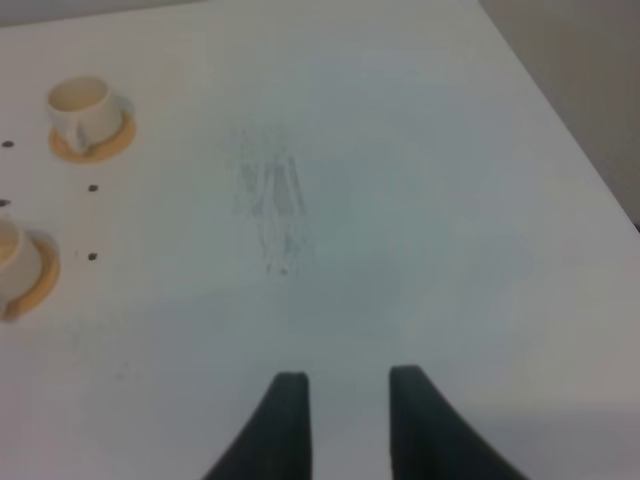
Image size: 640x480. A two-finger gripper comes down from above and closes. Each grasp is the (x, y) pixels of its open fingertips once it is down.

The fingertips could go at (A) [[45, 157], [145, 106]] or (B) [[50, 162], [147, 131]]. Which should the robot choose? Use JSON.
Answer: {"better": "A", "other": "slips"}

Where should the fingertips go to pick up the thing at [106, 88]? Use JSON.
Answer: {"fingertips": [[41, 135], [134, 106]]}

